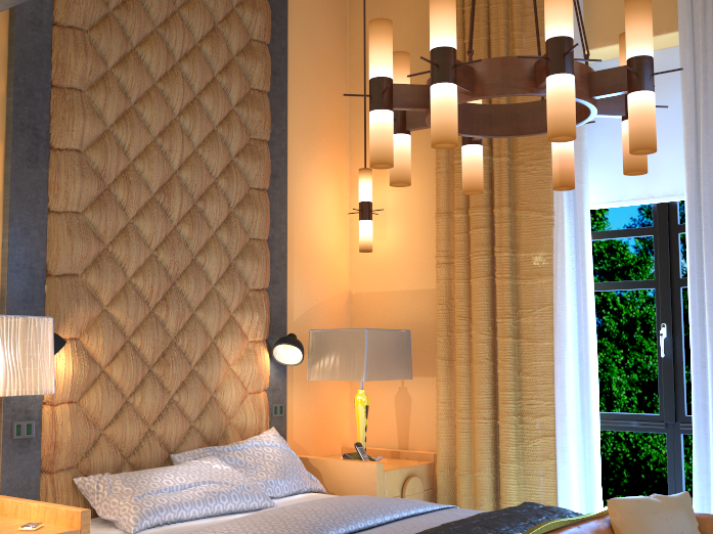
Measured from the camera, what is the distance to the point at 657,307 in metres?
5.11

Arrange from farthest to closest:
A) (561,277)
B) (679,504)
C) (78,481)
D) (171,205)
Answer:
(561,277)
(171,205)
(78,481)
(679,504)

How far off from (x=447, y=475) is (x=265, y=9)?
2.94 m

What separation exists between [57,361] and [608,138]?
130 inches

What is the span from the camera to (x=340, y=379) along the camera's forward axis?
5.17m

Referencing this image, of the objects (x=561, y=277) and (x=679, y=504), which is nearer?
(x=679, y=504)

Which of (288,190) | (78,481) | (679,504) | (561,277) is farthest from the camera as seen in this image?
(288,190)

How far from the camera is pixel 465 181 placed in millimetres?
3766

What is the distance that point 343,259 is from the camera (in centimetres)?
602

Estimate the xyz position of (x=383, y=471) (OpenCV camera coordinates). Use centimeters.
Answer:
(15, 113, 502)

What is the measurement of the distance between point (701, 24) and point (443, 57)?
2.40 m

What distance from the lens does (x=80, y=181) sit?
4184 mm

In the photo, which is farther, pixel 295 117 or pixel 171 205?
pixel 295 117

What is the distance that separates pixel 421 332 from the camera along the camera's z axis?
569 cm

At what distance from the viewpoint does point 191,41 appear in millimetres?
4863

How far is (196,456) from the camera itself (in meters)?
4.61

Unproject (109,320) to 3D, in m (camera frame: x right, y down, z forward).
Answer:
(-1.18, 0.26, 4.30)

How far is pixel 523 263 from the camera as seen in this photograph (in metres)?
5.15

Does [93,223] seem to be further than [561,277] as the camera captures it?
No

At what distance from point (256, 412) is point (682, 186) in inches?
105

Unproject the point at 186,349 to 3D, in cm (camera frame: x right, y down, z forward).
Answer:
(-89, 43, 471)

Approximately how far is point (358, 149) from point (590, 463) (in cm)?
252

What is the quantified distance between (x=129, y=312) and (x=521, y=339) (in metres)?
2.17
